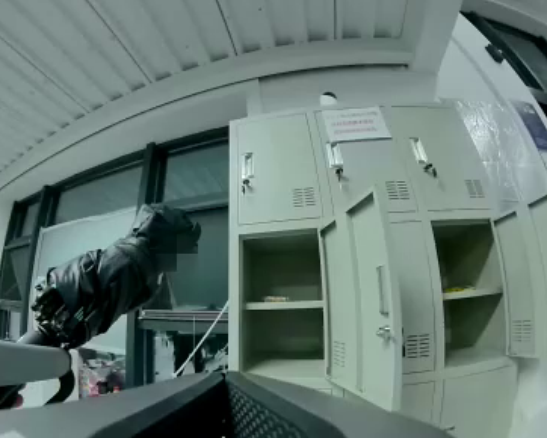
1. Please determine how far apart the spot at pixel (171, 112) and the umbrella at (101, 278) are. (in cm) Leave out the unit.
181.7
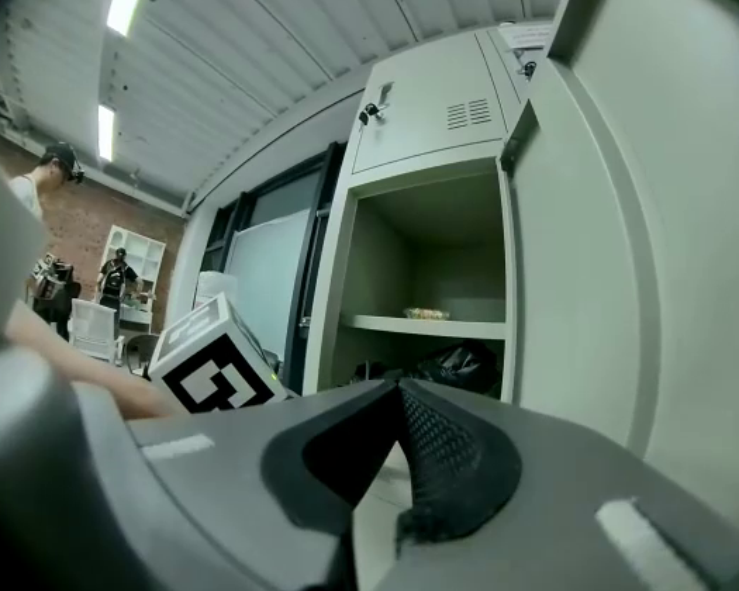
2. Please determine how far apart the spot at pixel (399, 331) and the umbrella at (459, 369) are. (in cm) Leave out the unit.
9.8
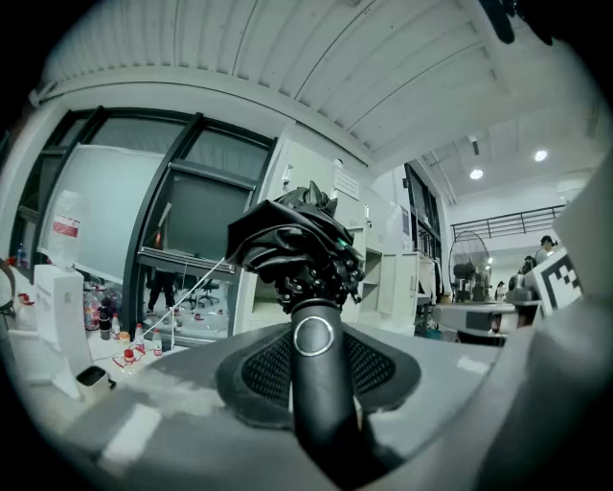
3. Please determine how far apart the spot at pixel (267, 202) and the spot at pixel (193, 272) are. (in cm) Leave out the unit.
125.0
